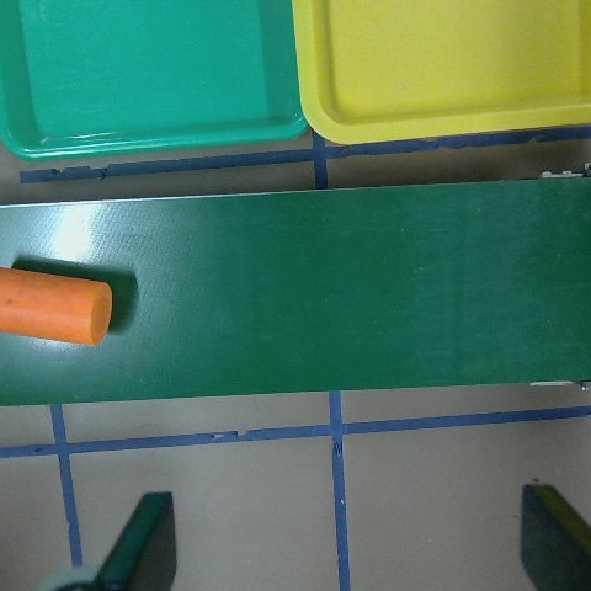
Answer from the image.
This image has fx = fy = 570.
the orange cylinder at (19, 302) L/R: left
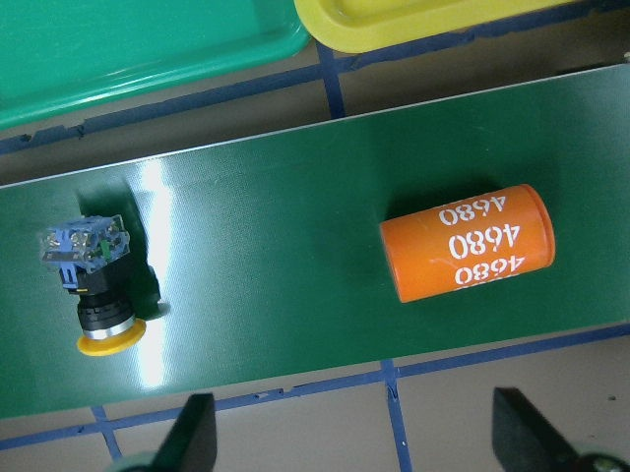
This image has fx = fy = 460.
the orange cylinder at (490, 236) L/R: right
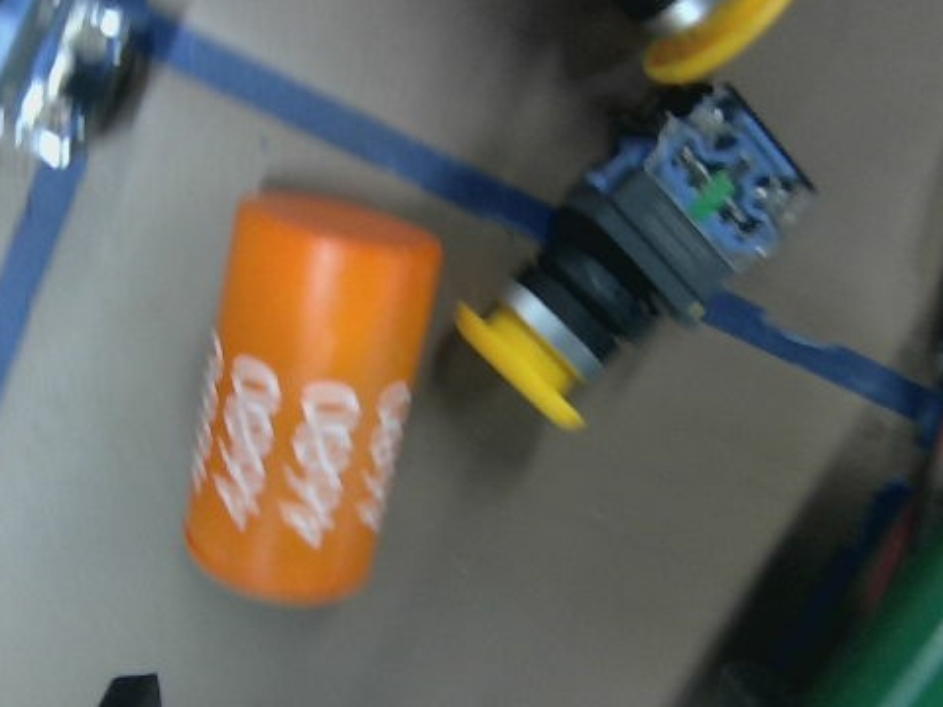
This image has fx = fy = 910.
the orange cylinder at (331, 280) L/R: left
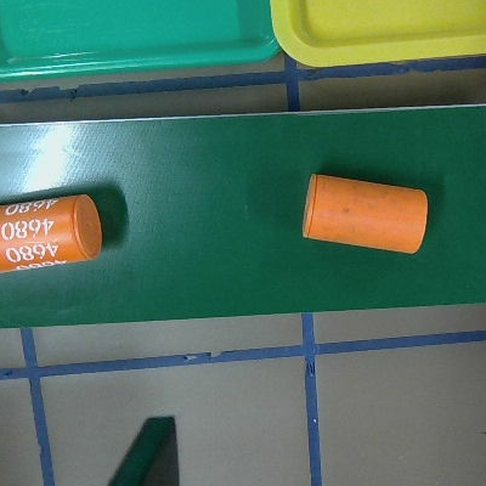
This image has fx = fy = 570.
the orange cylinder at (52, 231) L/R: left
